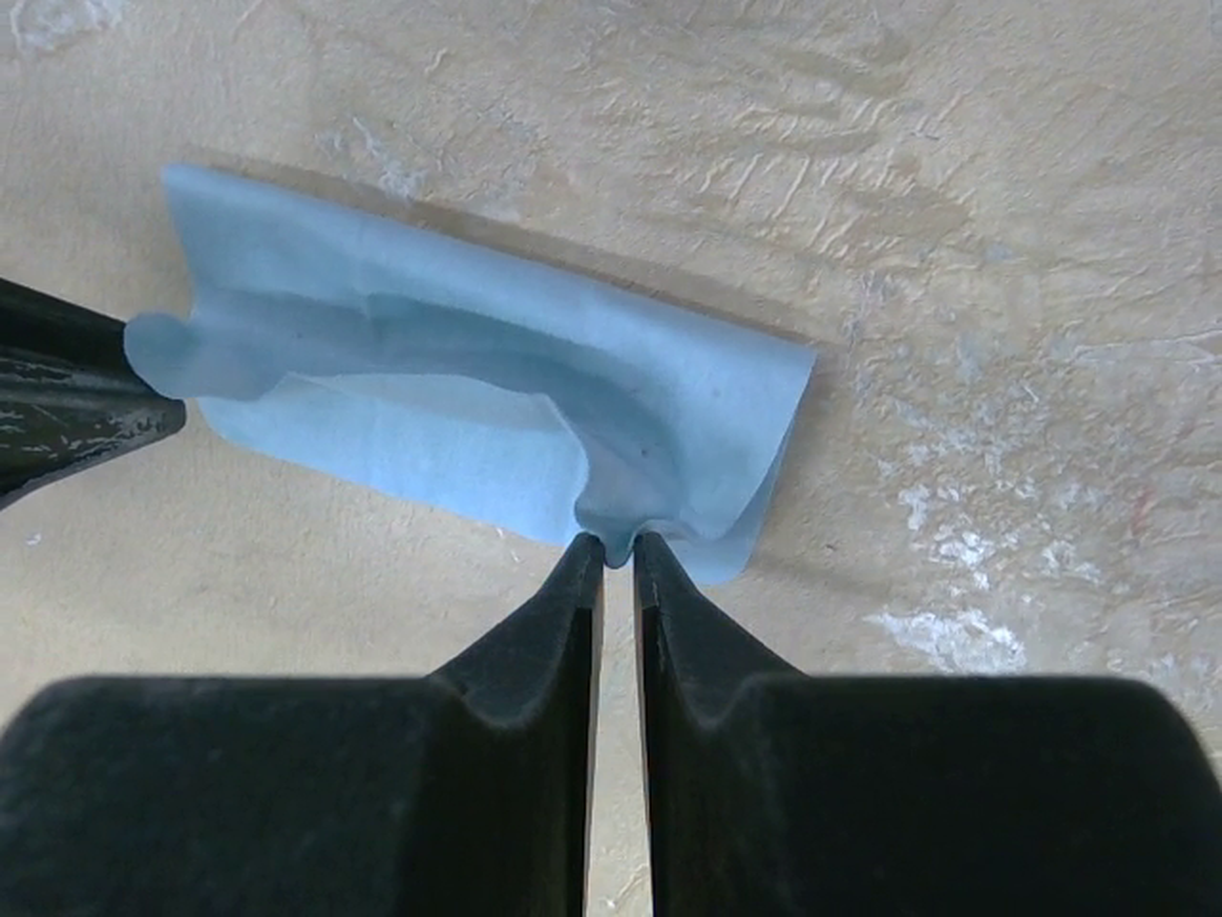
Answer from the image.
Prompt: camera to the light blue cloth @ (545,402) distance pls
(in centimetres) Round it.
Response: It's 16 cm away.

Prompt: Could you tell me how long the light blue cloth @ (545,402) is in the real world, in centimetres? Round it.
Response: close to 14 cm

